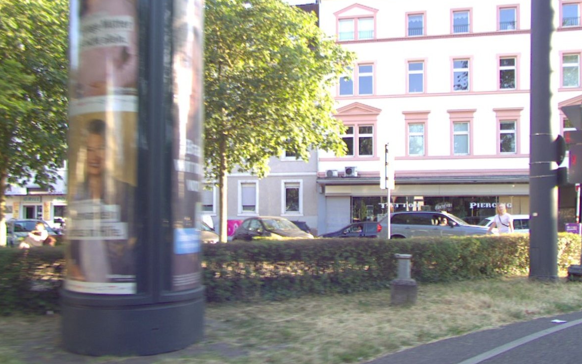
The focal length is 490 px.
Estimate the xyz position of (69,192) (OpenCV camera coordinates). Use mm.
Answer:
(-2244, 99, 4857)

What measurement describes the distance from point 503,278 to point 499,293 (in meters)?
2.69

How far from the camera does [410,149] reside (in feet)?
104

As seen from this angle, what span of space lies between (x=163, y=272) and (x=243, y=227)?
13.7m

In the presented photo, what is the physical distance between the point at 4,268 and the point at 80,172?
2369mm

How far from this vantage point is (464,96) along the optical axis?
31451mm

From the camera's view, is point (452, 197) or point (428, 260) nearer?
point (428, 260)

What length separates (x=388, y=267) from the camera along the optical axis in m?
8.91

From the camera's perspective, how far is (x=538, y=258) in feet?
31.3

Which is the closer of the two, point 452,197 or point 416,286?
point 416,286

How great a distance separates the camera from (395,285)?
725cm

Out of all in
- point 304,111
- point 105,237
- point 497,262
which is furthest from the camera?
point 304,111

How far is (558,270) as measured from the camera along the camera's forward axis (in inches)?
457

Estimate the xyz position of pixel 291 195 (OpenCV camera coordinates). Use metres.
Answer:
(-0.03, 1.03, 37.97)

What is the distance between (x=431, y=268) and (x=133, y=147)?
669 centimetres

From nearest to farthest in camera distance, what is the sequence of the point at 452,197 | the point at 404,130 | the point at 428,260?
the point at 428,260 < the point at 404,130 < the point at 452,197

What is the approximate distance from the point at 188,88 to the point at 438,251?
6.29 metres

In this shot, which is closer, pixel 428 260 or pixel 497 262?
pixel 428 260

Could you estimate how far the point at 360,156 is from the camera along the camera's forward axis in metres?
31.9

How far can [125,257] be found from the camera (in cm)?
457

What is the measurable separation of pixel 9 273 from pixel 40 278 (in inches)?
15.9

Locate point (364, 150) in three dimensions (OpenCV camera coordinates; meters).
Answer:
(5.62, -2.32, 39.08)

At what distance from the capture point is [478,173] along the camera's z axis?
3101 centimetres
